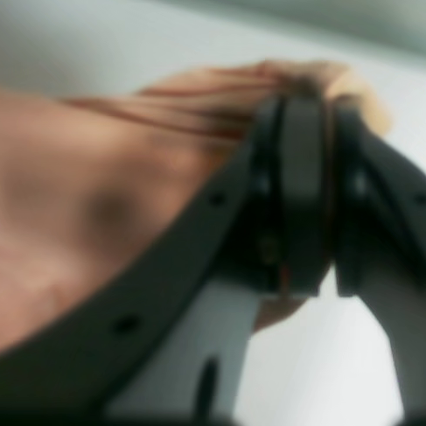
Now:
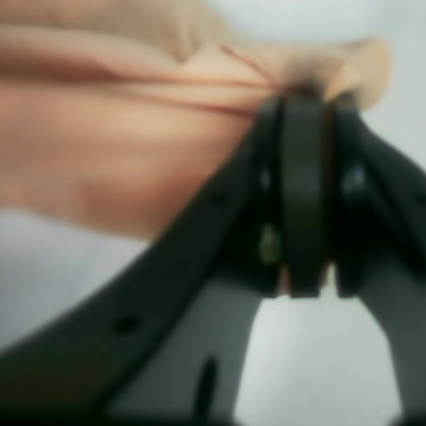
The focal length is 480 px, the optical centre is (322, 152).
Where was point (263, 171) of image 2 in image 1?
on the gripper
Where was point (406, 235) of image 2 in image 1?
on the gripper
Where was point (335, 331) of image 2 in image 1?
out of view
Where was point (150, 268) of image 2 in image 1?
on the gripper
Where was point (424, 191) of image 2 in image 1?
on the gripper
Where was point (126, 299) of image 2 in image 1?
on the gripper
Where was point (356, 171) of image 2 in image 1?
on the gripper
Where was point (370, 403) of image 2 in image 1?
out of view
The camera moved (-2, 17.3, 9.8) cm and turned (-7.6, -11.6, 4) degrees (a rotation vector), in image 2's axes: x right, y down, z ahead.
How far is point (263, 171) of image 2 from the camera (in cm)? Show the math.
In image 1: it moves with the camera, so can't triangulate
Depth by eye ≈ 9.5 cm
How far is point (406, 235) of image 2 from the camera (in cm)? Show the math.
In image 1: it moves with the camera, so can't triangulate
Depth by eye ≈ 7.6 cm
